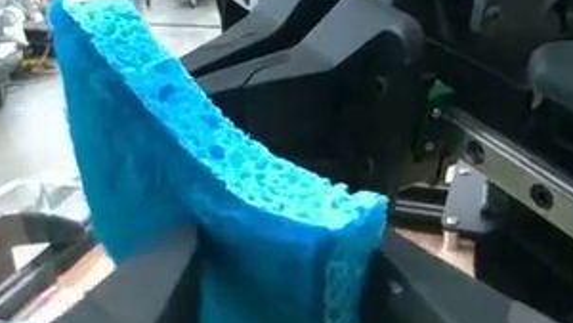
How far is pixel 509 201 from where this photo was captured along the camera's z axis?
0.155m

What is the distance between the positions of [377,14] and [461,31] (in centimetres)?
2.2

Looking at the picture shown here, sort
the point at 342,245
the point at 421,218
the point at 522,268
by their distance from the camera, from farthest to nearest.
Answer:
1. the point at 421,218
2. the point at 522,268
3. the point at 342,245

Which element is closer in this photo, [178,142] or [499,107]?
[178,142]

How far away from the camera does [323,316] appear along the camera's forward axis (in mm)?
89

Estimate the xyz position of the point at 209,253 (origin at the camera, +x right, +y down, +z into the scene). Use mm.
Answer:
(-13, 15, 101)

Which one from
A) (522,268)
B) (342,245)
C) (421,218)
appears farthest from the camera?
(421,218)

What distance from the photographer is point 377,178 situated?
0.167 m

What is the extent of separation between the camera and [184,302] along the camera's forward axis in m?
0.082

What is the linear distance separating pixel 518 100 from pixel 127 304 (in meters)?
0.116

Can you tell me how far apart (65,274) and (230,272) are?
0.440 meters

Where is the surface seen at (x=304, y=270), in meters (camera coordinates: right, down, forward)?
(0.002, 0.015, 0.086)

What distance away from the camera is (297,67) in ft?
0.539

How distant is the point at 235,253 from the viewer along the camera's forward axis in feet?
0.314

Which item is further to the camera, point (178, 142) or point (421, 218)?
point (421, 218)

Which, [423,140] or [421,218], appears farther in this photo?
[421,218]

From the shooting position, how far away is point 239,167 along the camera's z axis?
9.5 centimetres

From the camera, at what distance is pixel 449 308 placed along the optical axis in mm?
75

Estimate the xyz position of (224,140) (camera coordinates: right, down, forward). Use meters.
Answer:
(-0.010, -0.003, 0.098)

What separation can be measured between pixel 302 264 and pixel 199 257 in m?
0.018

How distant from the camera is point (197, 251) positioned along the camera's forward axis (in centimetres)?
9.2

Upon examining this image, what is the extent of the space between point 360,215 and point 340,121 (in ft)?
0.280

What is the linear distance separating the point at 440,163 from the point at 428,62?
1.09 inches
